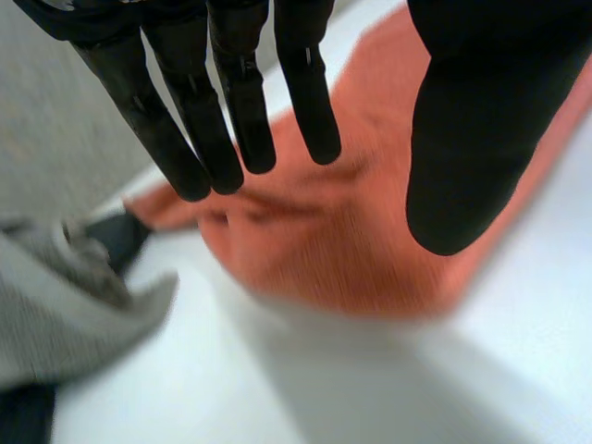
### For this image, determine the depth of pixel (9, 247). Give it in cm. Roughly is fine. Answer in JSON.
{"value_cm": 25}

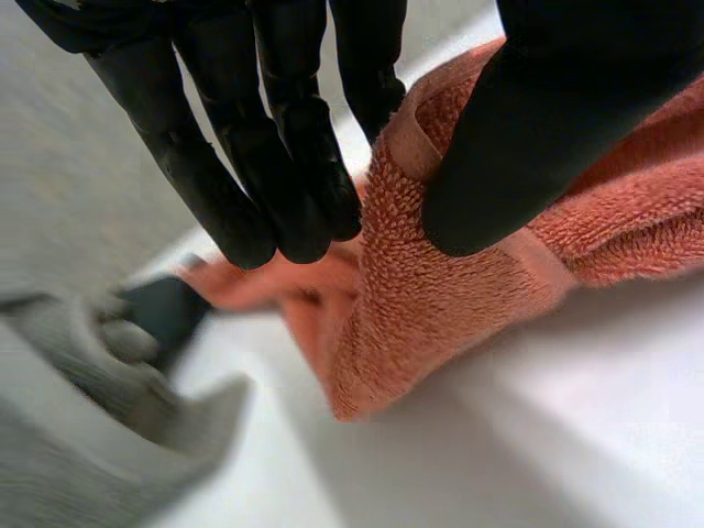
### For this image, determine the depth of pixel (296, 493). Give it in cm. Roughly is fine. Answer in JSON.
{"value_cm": 20}

